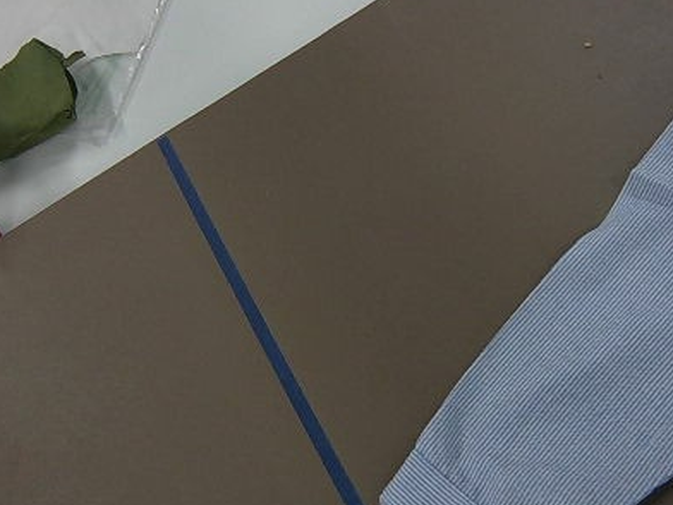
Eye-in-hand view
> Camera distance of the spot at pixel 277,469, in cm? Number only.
52.3
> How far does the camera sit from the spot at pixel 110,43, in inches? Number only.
34.1
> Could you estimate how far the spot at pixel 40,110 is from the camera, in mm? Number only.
800
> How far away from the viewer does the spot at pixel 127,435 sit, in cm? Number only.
56.4
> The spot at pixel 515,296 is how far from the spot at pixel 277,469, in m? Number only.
0.192
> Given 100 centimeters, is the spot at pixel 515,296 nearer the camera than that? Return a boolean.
True
